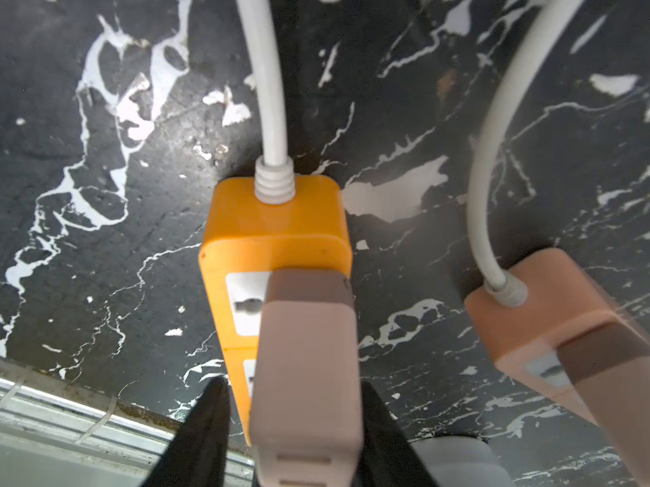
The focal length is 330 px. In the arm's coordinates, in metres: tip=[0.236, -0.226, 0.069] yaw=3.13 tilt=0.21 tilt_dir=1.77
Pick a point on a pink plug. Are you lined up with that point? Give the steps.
Pink plug: pixel (307, 383)
Spot straight below the gripper: (293, 400)
Gap right in the image ~ 0.003 m
Gap up in the image ~ 0.022 m
Image right, in the arm's axes = (cos(yaw), sin(yaw)) = (cos(3.13), sin(3.13)) = (-1.000, 0.012)
Image up, in the arm's axes = (-sin(yaw), cos(yaw)) = (-0.012, -1.000)
Move = gap right * image right + gap up * image up = 0.003 * (-1.000, 0.012) + 0.022 * (-0.012, -1.000) = (-0.003, -0.022) m
Target = tip + move = (0.236, -0.226) + (-0.003, -0.022) = (0.233, -0.248) m
Length of the move = sqrt((-0.003)**2 + (-0.022)**2) = 0.022 m
Lined up (within 0.02 m)? 0.022 >= 0.02, so no
